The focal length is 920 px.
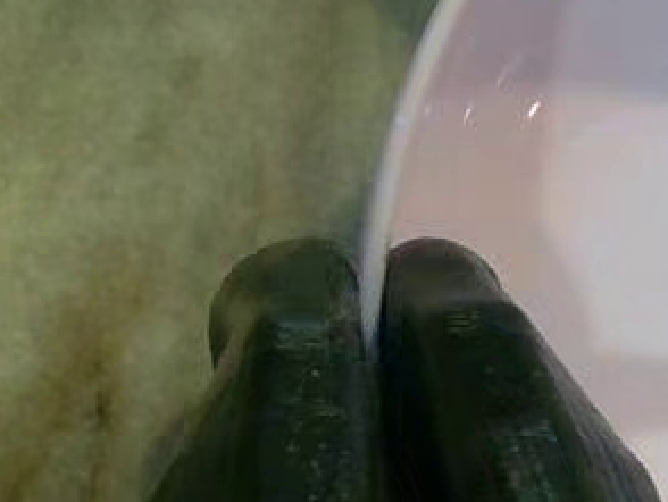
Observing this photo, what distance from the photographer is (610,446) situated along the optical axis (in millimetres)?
66

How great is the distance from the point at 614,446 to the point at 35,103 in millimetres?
97

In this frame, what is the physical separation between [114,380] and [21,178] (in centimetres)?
3.1

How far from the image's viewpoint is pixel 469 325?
7.4 cm

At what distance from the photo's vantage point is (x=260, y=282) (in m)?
0.084

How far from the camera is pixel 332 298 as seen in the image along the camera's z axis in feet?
0.254

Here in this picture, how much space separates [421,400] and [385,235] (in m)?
0.030

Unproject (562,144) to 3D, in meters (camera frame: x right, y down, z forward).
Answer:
(0.033, -0.015, 0.130)

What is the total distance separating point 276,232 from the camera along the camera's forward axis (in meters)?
0.140

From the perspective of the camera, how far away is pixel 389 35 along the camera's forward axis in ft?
0.513

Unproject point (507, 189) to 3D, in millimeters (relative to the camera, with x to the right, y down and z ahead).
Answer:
(24, -9, 128)

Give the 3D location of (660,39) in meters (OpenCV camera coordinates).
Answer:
(0.045, -0.029, 0.127)

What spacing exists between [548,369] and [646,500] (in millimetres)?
12

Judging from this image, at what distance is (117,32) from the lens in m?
0.140

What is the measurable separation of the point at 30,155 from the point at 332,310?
0.071 meters

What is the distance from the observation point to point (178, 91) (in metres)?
0.141

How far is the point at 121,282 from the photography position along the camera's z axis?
13.0 centimetres
